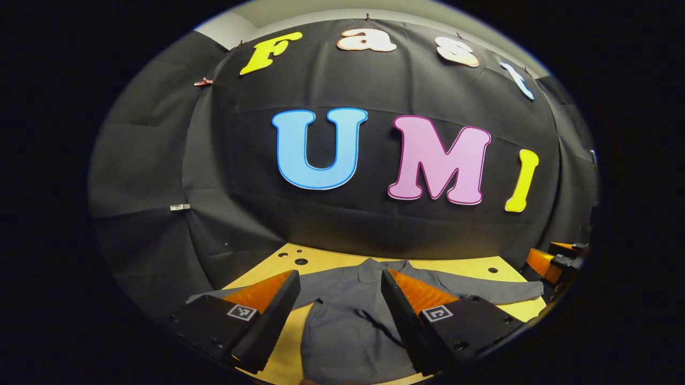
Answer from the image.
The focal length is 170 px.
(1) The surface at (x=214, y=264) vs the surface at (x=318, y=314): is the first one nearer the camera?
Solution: Nope.
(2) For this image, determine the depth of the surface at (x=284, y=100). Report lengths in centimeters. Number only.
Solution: 52.3
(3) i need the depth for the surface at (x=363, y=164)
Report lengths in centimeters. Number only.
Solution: 53.7
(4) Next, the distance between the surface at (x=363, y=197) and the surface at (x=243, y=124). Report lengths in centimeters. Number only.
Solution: 59.5
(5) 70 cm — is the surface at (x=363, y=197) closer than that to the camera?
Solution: Yep.
